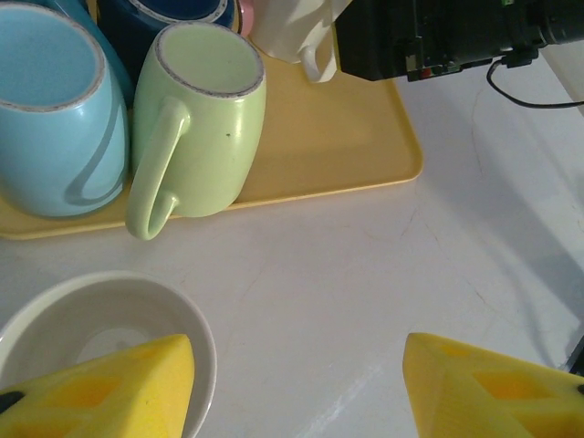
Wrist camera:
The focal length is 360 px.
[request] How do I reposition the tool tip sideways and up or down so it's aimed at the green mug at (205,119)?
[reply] left: 46 millimeters, up: 39 millimeters
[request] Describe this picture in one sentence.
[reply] Several upside-down mugs in different colours sit on a tan tray on a pale surface, with a white bowl nearby and two yellow gripper fingers at the bottom of the view.
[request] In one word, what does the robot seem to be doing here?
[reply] Tidying
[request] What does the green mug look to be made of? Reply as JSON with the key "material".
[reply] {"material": "ceramic"}
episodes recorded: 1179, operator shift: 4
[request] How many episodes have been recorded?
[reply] 1179 episodes
